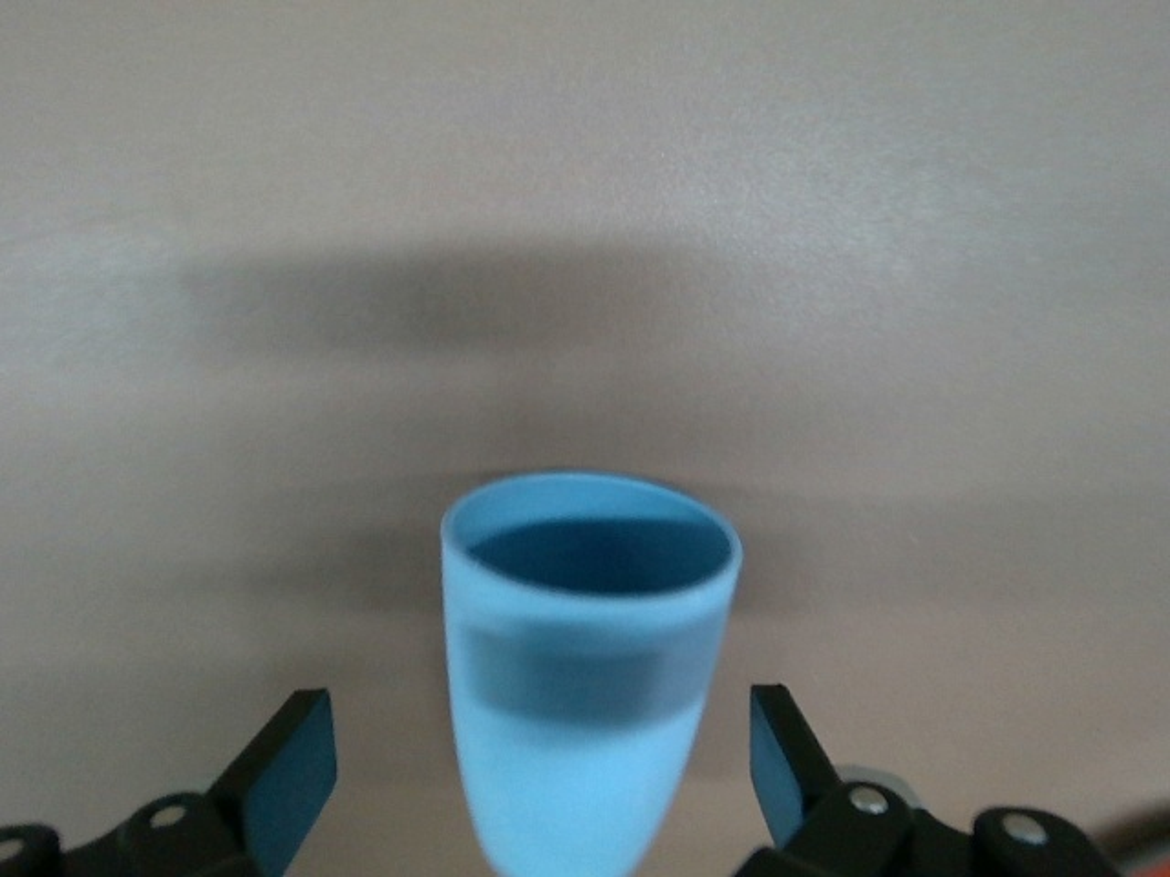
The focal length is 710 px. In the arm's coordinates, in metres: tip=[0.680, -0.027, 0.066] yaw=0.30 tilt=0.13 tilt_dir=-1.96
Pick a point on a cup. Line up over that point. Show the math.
Cup: pixel (591, 580)
Spot straight below the gripper: (542, 698)
Offset right in the image: about 0.007 m
Offset up in the image: about 0.005 m
Image right, in the arm's axes = (cos(yaw), sin(yaw)) = (cos(0.30), sin(0.30)) = (0.955, 0.296)
Image up, in the arm's axes = (-sin(yaw), cos(yaw)) = (-0.296, 0.955)
Move = offset right * image right + offset up * image up = 0.007 * (0.955, 0.296) + 0.005 * (-0.296, 0.955) = (0.005, 0.007) m
Target = tip + move = (0.680, -0.027) + (0.005, 0.007) = (0.685, -0.020) m
Length of the move = sqrt(0.005^2 + 0.007^2) = 0.009 m
Already lined up (within 0.02 m)? 0.009 < 0.02, so yes
